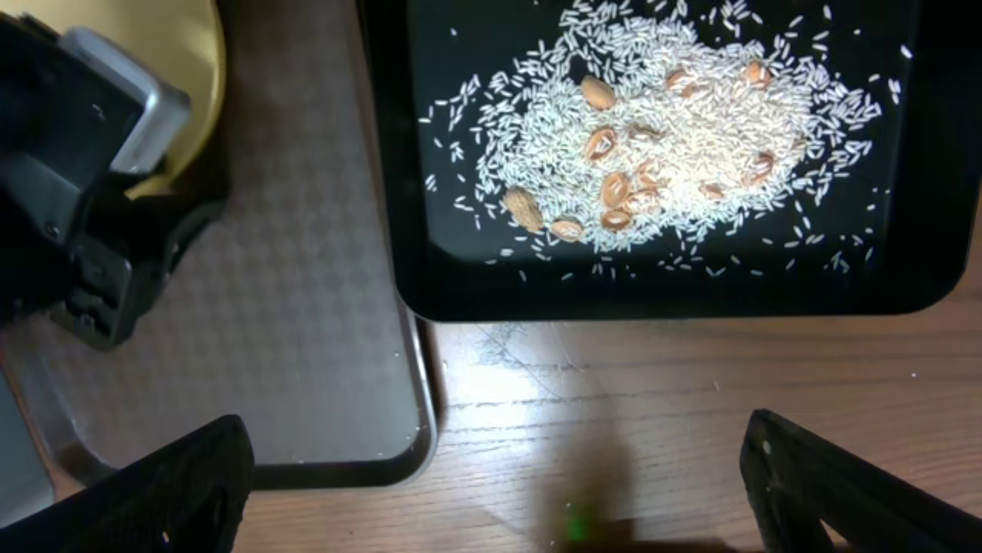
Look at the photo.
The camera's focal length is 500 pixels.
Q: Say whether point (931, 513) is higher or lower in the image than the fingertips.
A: lower
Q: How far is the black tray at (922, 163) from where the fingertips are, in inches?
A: 10.9 inches
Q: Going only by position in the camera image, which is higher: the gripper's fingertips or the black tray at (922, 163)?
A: the black tray at (922, 163)
